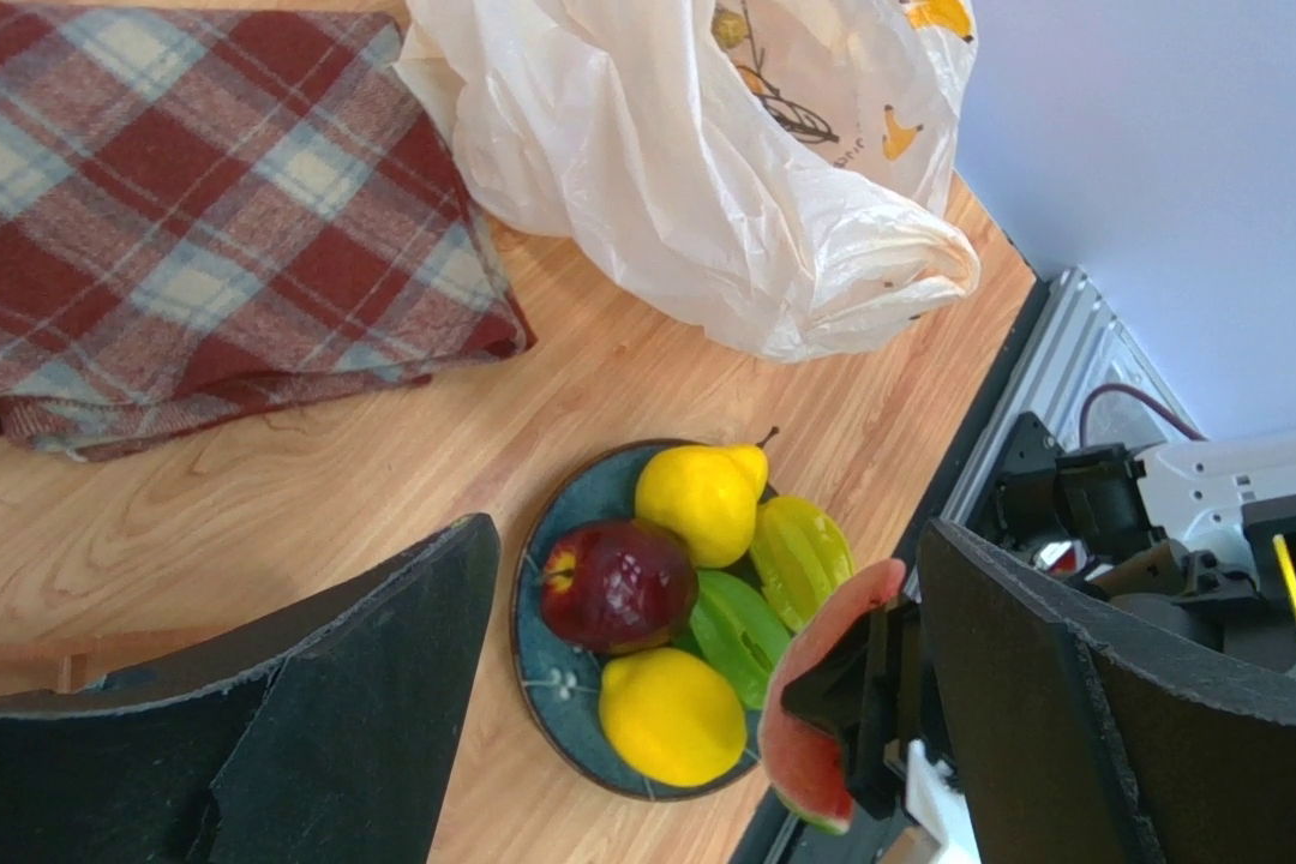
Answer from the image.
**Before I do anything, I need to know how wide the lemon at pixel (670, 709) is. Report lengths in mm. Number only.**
75

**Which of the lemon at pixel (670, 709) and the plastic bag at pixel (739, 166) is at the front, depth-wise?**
plastic bag

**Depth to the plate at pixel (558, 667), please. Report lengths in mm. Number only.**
432

